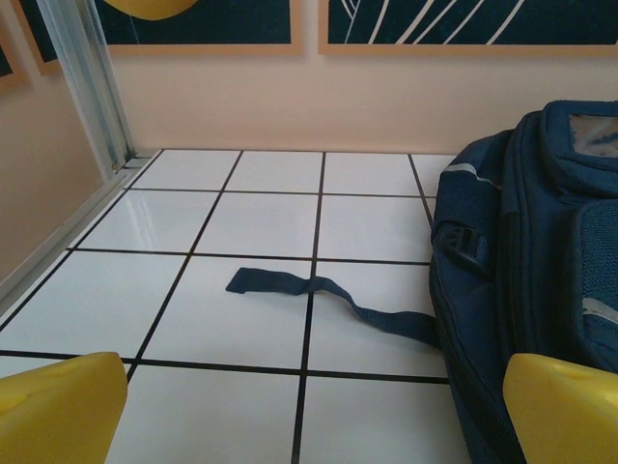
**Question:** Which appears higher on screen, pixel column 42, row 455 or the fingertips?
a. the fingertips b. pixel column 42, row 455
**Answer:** a

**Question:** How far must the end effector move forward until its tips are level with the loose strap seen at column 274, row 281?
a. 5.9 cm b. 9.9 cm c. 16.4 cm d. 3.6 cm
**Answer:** c

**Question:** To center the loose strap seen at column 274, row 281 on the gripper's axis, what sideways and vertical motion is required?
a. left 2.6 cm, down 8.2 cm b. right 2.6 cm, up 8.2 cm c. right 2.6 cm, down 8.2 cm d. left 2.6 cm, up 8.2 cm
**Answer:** a

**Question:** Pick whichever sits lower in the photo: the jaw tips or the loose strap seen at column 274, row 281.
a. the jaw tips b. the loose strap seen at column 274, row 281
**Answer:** a

